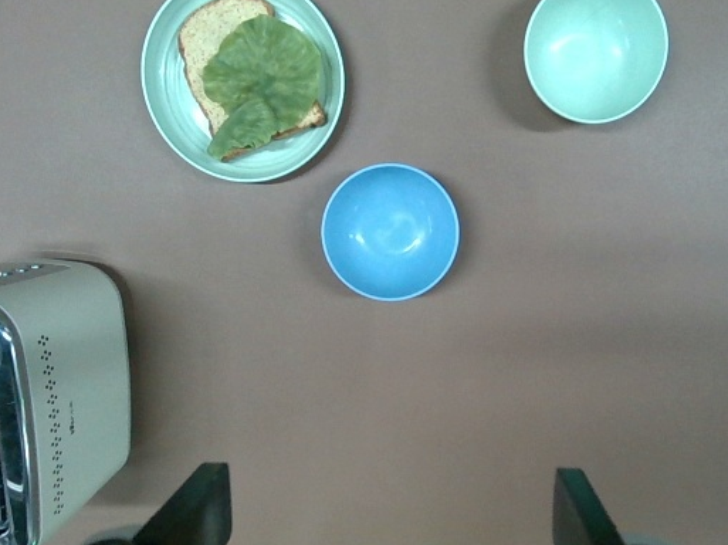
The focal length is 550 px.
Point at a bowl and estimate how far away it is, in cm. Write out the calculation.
Location: (598, 34)
Endpoints: (524, 46), (667, 46)
Apparent span = 667 − 524 = 143 px
Actual span ≈ 13.4 cm
Distance = focal length × actual span / apparent span = 550 × 13.4 / 143 = 51.5 cm
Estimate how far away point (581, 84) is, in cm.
55.5
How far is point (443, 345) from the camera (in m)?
0.62
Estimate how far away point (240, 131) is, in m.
0.53
